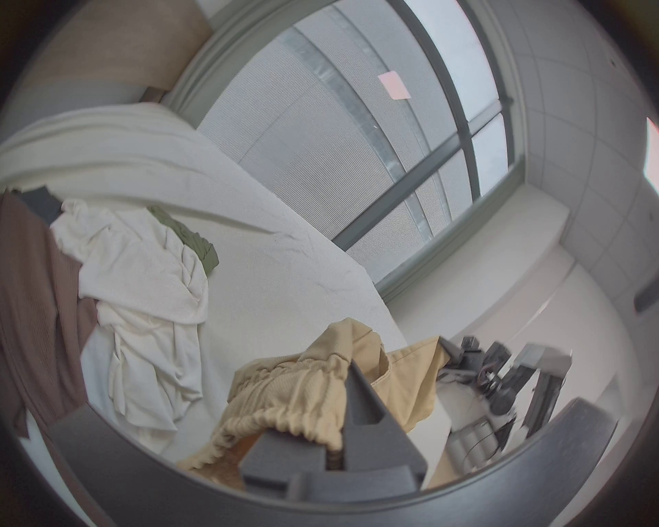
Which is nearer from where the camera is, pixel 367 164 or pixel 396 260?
pixel 367 164

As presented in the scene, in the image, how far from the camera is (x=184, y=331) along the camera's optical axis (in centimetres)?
16.9

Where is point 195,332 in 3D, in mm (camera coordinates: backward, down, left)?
(-189, 91, 175)

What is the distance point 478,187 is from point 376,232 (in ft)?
5.031

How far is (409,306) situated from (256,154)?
213.3cm

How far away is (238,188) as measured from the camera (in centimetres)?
62.7

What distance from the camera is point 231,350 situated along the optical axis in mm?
234

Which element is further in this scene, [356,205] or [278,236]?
[356,205]

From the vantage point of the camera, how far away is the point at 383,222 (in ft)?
4.963

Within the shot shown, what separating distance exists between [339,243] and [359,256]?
0.263 m

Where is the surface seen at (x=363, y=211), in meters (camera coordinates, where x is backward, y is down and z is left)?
(-1.507, -0.460, -0.303)

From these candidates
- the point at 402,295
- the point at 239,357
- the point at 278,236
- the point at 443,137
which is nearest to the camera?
the point at 239,357

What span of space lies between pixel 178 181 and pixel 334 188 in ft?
3.610

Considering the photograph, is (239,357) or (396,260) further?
(396,260)

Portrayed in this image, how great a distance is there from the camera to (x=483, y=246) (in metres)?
1.713

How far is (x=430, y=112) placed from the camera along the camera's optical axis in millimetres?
1043

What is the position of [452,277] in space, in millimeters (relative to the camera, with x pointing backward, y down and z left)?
(-1830, 158, -1453)

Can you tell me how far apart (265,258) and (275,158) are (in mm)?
870

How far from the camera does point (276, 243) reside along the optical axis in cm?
59.3

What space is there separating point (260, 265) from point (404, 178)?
4.730 ft

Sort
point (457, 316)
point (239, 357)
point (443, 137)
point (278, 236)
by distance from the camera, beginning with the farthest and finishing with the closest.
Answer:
point (457, 316)
point (443, 137)
point (278, 236)
point (239, 357)

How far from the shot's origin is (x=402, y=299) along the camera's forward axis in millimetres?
2085

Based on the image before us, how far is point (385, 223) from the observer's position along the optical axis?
152.9 cm
